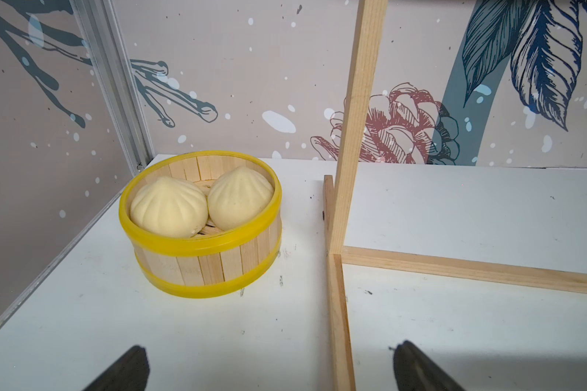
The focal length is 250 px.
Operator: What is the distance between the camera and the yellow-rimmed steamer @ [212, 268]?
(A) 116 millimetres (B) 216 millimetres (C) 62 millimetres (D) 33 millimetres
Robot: B
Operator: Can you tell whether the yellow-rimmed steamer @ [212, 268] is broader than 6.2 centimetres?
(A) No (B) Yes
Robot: B
